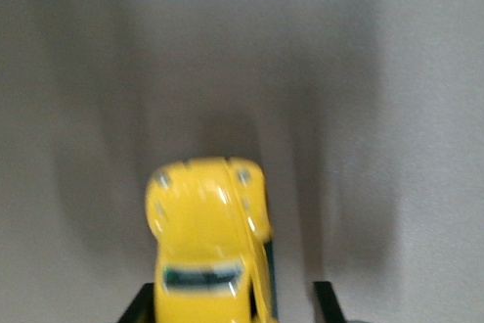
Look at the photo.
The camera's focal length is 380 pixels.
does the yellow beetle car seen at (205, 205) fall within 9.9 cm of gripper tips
yes

